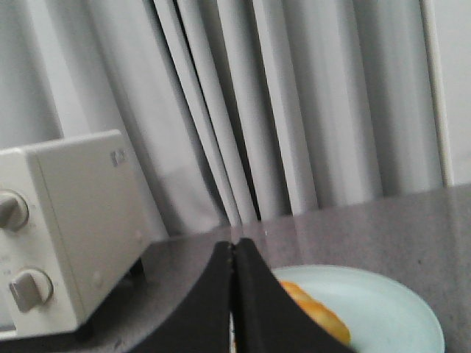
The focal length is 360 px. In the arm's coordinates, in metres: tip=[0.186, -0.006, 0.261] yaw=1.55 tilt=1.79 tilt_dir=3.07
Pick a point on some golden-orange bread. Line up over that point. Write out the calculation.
Golden-orange bread: pixel (318, 312)
Where the gripper would land: below the image
Gap right in the image ≈ 0.032 m
Gap up in the image ≈ 0.127 m
Image right, in the arm's axes = (cos(yaw), sin(yaw)) = (cos(1.55), sin(1.55)) = (0.021, 1.000)
Image up, in the arm's axes = (-sin(yaw), cos(yaw)) = (-1.000, 0.021)
Move = gap right × image right + gap up × image up = 0.032 × (0.021, 1.000) + 0.127 × (-1.000, 0.021) = (-0.126, 0.035) m
Target = tip + move = (0.186, -0.006) + (-0.126, 0.035) = (0.060, 0.029) m
Length of the move = √((-0.126)² + 0.035²) = 0.131 m
Lined up already (within 0.02 m)? 0.131 ≥ 0.02, so no
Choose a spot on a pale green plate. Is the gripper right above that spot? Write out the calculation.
Pale green plate: pixel (390, 309)
Where the gripper would land: below the image
Gap right in the image ≈ 0.094 m
Gap up in the image ≈ 0.164 m
Image right, in the arm's axes = (cos(yaw), sin(yaw)) = (cos(1.55), sin(1.55)) = (0.021, 1.000)
Image up, in the arm's axes = (-sin(yaw), cos(yaw)) = (-1.000, 0.021)
Move = gap right × image right + gap up × image up = 0.094 × (0.021, 1.000) + 0.164 × (-1.000, 0.021) = (-0.162, 0.097) m
Target = tip + move = (0.186, -0.006) + (-0.162, 0.097) = (0.024, 0.091) m
Length of the move = √((-0.162)² + 0.097²) = 0.189 m
Lined up (within 0.02 m)? 0.189 ≥ 0.02, so no
